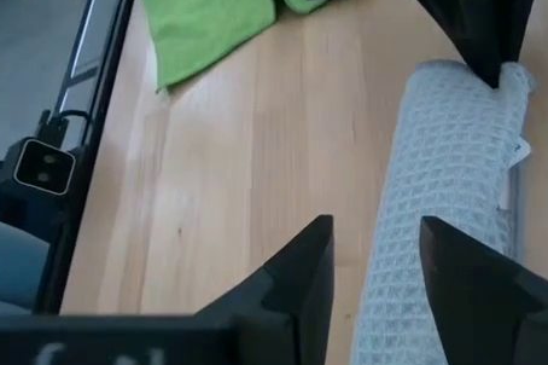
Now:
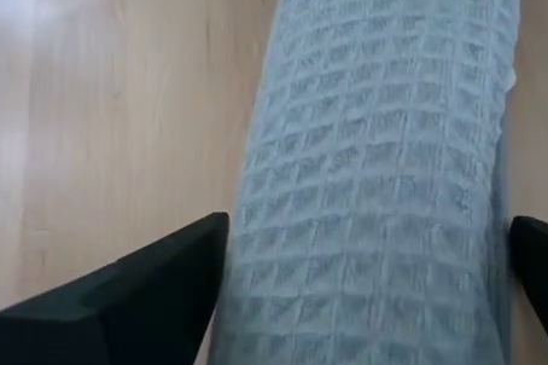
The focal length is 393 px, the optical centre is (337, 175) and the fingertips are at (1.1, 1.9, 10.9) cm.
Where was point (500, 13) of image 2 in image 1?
[511, 120]
